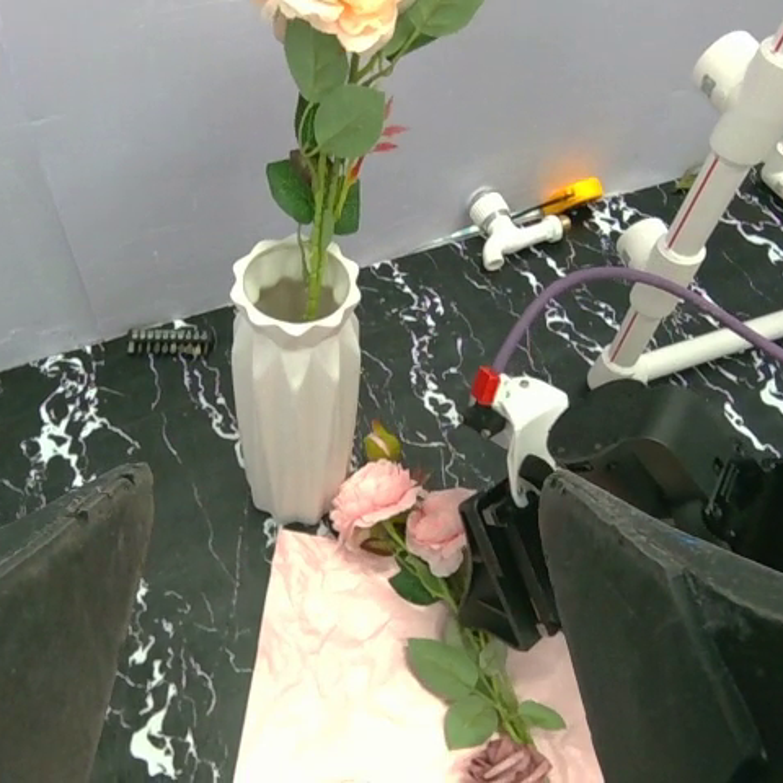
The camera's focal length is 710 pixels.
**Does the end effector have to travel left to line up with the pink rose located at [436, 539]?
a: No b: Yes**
a

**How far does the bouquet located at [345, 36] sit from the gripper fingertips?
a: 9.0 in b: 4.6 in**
a

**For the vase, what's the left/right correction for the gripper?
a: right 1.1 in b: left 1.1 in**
b

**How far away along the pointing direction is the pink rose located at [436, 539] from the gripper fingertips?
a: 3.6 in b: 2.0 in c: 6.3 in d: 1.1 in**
c

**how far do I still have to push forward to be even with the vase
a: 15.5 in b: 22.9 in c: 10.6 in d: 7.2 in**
d

